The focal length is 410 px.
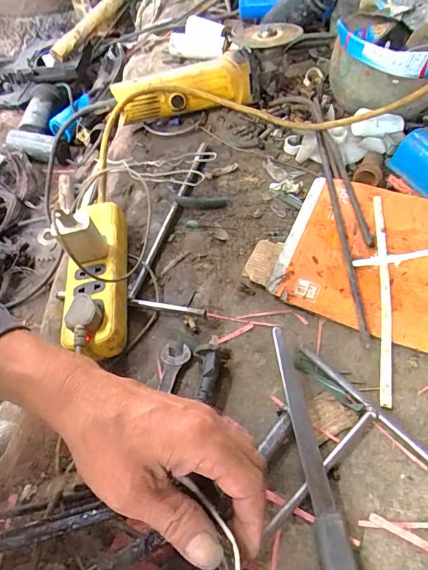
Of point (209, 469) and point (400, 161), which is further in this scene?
point (400, 161)

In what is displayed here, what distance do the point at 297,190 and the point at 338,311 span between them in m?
0.192

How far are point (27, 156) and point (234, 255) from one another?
563 mm

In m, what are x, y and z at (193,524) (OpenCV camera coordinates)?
(-0.012, 0.138, 0.235)

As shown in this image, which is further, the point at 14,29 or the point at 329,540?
the point at 14,29

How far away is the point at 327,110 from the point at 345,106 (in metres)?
0.028

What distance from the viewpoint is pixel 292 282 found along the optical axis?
1.481ft

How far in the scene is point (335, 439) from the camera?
1.181ft

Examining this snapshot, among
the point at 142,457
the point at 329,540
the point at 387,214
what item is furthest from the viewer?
the point at 387,214

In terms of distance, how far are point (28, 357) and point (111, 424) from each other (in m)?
0.072

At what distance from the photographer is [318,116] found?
0.625 m

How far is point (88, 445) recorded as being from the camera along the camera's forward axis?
0.767 feet

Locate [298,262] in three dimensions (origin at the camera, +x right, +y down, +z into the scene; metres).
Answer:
(0.096, -0.025, 0.467)

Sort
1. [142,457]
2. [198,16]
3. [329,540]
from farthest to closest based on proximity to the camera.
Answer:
[198,16]
[329,540]
[142,457]

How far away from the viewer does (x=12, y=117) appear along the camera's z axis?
0.976 m

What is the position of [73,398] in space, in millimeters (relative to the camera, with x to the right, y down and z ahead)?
(-82, 67, 245)

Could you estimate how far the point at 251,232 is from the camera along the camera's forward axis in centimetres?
51.5

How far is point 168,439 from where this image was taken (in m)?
0.236

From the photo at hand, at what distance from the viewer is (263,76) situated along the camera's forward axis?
24.98 inches

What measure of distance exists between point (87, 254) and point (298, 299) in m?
0.229

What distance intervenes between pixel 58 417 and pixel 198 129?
51.4 cm

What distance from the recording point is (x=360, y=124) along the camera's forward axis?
0.564 m
